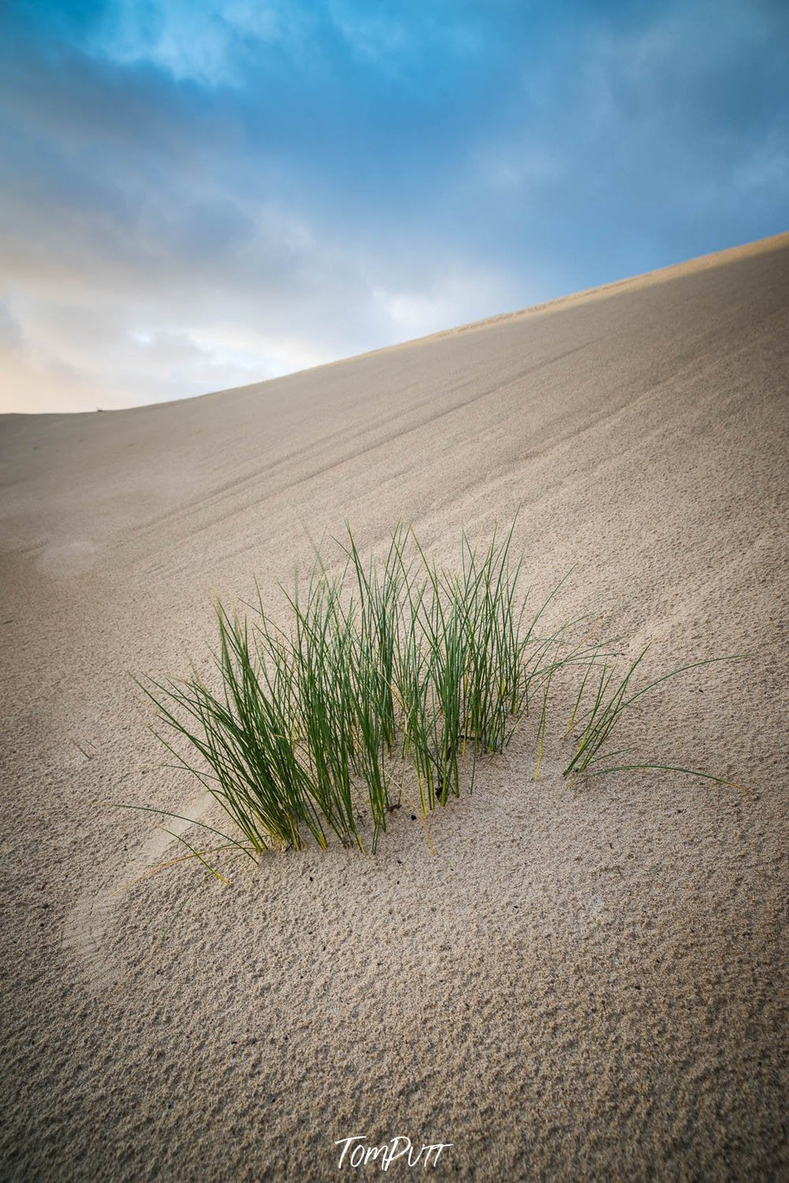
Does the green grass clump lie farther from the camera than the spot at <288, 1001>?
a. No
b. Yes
b
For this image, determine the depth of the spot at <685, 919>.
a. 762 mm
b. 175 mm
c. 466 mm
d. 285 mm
a
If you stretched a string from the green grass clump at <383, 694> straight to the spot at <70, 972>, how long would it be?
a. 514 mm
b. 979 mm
a
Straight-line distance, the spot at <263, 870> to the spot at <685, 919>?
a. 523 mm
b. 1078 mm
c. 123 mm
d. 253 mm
a
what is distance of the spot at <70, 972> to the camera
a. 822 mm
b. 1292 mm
a
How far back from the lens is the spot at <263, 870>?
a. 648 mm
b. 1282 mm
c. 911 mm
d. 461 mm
c
